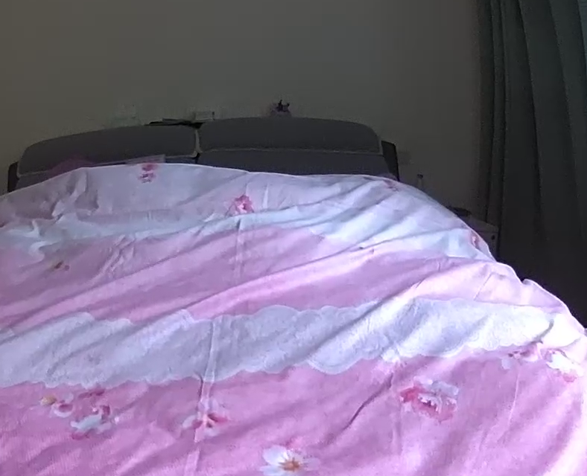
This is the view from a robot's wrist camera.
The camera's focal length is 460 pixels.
From the camera, how far is the point at (237, 304)?
A. 44.5 inches
B. 26.2 inches
C. 15.4 inches
D. 9.1 inches
Answer:
B
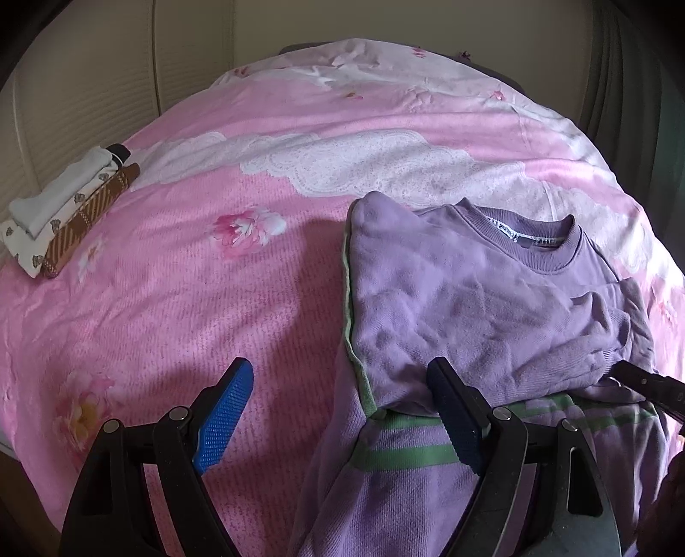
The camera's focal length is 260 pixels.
From the camera, how far is the point at (207, 108)?
A. 1.7 inches
B. 16.3 inches
C. 3.6 inches
D. 7.7 inches
Answer:
B
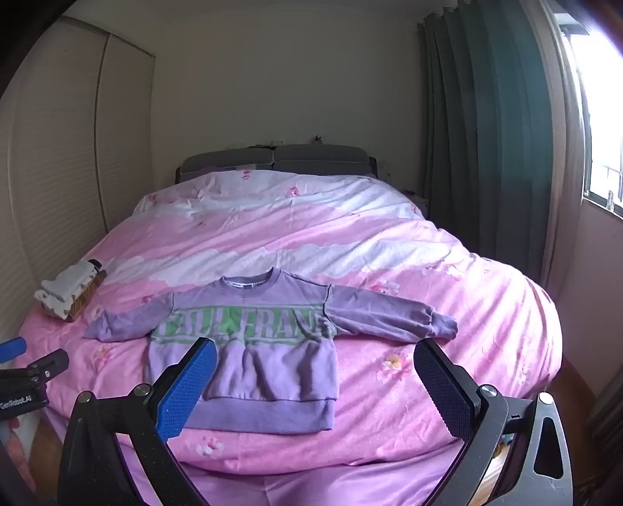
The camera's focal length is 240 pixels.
From the camera, how far is the point at (361, 375)?
A. 14.8 inches
B. 9.5 inches
Answer:
A
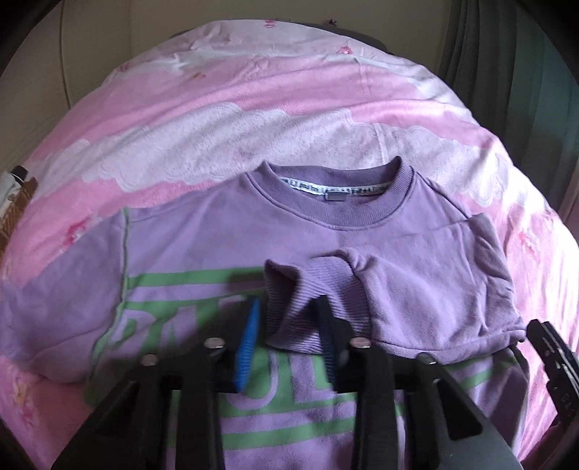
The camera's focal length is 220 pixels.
From the camera, how far is the point at (158, 138)?
A. 4.9 inches
B. 15.1 inches
C. 8.6 inches
Answer:
C
